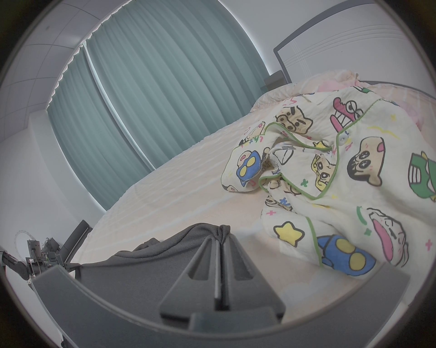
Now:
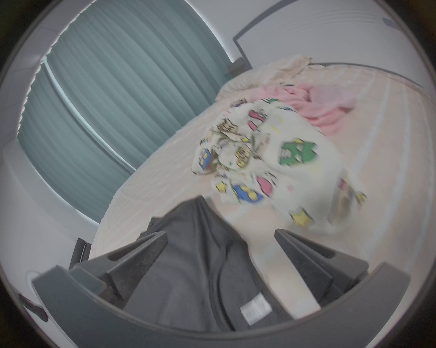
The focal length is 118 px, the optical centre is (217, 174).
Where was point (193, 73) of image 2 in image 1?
[230, 81]
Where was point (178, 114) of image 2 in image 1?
[209, 122]
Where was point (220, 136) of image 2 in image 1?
[279, 134]
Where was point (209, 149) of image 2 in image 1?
[259, 153]
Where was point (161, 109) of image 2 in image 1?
[192, 113]
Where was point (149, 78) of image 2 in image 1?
[184, 80]
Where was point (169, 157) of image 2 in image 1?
[191, 161]
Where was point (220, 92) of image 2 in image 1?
[257, 103]
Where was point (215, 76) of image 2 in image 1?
[252, 88]
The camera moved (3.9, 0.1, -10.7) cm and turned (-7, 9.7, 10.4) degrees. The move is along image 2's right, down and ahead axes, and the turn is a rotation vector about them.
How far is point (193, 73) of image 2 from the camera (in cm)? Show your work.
Same point in image 1: (230, 81)
Lens distortion: too large to triangulate
Depth ≈ 105.0 cm
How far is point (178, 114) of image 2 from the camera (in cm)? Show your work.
Same point in image 1: (209, 122)
Lens distortion: too large to triangulate
Depth ≈ 123.7 cm
